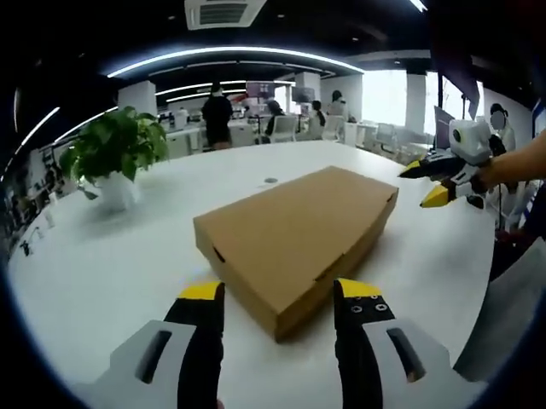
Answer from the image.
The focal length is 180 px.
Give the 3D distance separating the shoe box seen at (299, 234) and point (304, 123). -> 4050 mm.
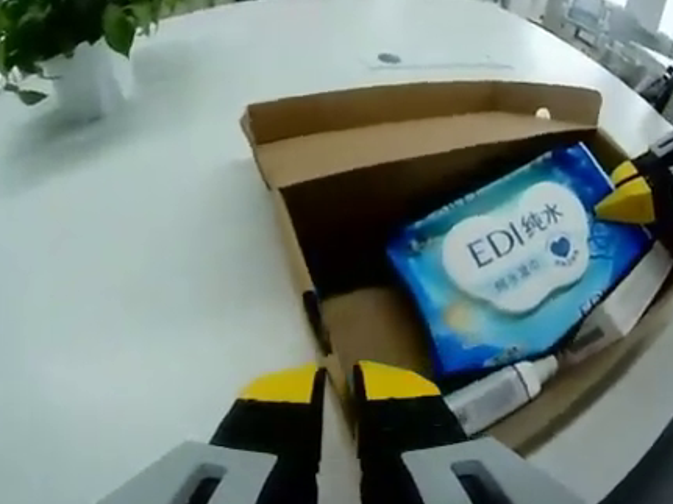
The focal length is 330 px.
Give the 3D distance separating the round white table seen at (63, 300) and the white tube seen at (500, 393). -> 340 mm.
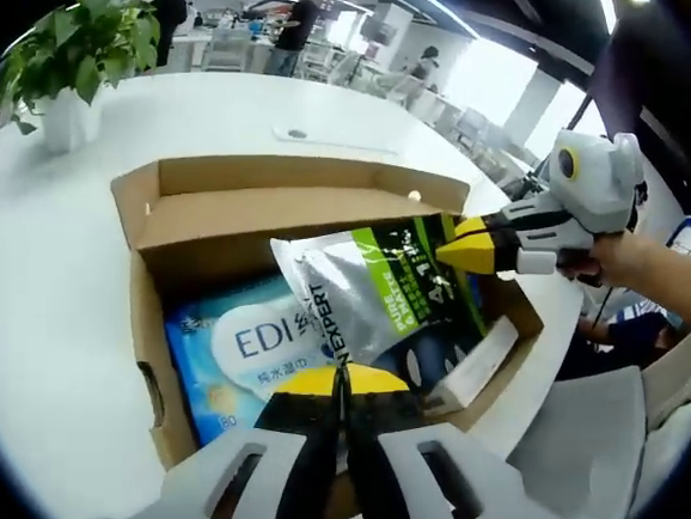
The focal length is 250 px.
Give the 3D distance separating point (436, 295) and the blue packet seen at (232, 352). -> 146 mm.
